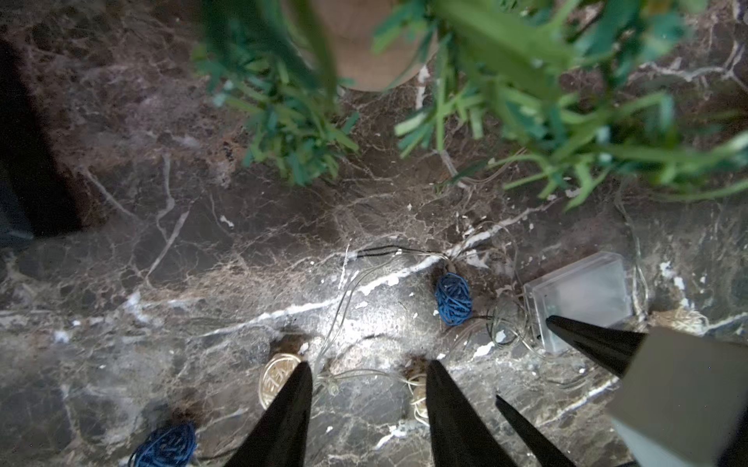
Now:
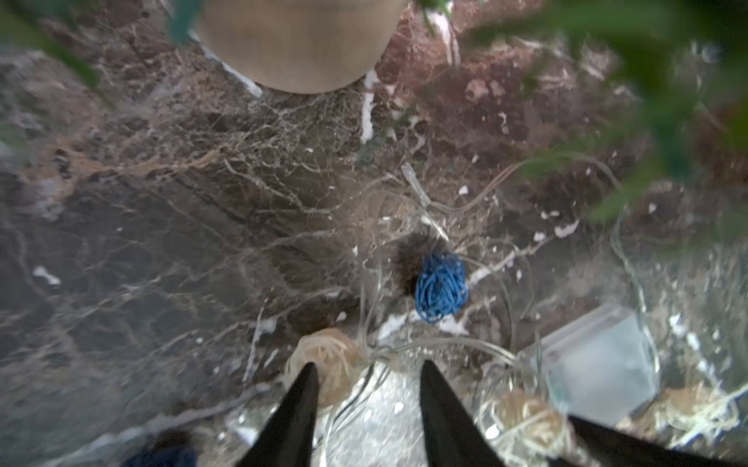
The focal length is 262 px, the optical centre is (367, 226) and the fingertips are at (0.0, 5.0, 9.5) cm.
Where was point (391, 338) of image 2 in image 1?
[431, 268]
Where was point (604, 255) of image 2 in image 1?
[606, 212]
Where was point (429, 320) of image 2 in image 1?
[459, 256]
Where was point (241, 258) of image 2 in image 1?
[335, 212]
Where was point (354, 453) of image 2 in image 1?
[405, 337]
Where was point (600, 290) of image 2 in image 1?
[599, 239]
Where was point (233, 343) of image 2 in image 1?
[332, 265]
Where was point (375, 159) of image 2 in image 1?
[424, 139]
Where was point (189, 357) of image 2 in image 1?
[307, 273]
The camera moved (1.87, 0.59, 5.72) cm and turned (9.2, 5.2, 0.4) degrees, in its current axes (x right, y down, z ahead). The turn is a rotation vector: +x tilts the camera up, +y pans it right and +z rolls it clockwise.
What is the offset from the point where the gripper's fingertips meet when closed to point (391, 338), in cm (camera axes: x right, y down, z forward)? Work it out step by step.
Match in image 1: (431, 268)
Lens distortion: small, but non-square pixels can throw off triangulation
Estimated depth ≈ 13.5 cm
Right of the camera ≈ 1.2 cm
Down from the camera ≈ 5.4 cm
From the fingertips = (right, down, depth) - fingertips = (1.2, 5.4, 13.5) - (0.0, 5.0, 9.5) = (1.2, 0.4, 4.0) cm
Is that point where the fingertips would close? no
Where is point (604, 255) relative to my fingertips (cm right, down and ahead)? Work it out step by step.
Match in image 1: (606, 212)
Lens distortion: small
Corrected for the turn = (606, 212) rotated by (-9.2, -5.2, -0.4) degrees = (566, 252)
Parallax in x = 566 - 604 = -38 px
Pixels from centre = 566 - 367 = 199 px
Depth = (focal length × move right - pixels from centre × move ahead) / parallax = (262 × 1.87 - 199 × 5.72) / (-38) = (489.94 - 1138.28) / (-38) = -648.34 / (-38) = 17.1 cm
Right of the camera ≈ 15.5 cm
Down from the camera ≈ 1.7 cm
From the fingertips = (right, down, depth) - fingertips = (15.5, 1.7, 17.1) - (0.0, 5.0, 9.5) = (15.5, -3.3, 7.6) cm
Is that point where the fingertips would close? no
